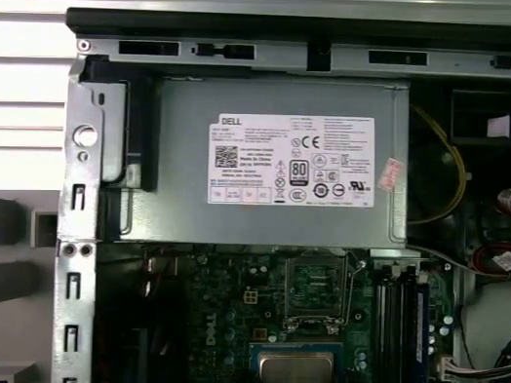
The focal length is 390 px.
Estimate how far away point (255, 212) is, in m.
0.180
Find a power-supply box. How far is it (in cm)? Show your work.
Location: (285, 158)
Edges: (159, 157), (406, 164)
Size in pixels = sqrt((406 - 159)^2 + (164 - 157)^2) = 247 px
True size ≈ 11.6 cm
Distance from the camera = focal length * true size / size in pixels = 390 * 11.6 / 247 = 18.3 cm
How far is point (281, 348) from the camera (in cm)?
15.4
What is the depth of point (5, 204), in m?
0.314
